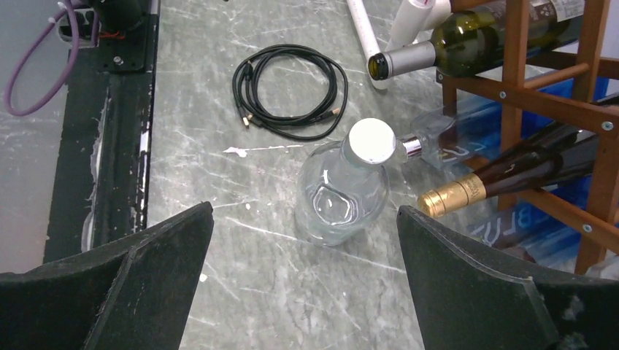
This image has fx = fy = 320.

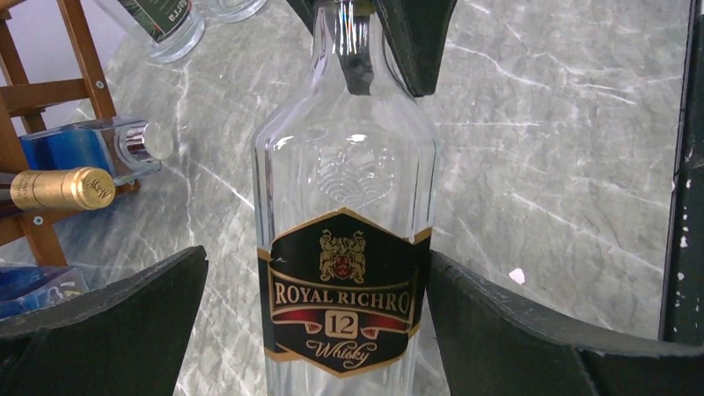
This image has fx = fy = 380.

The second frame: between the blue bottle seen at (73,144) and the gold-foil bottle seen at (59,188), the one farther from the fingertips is the blue bottle.
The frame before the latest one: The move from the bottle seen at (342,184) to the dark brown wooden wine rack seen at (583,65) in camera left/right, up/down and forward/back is 27.9 cm right, 13.1 cm up and 7.9 cm forward.
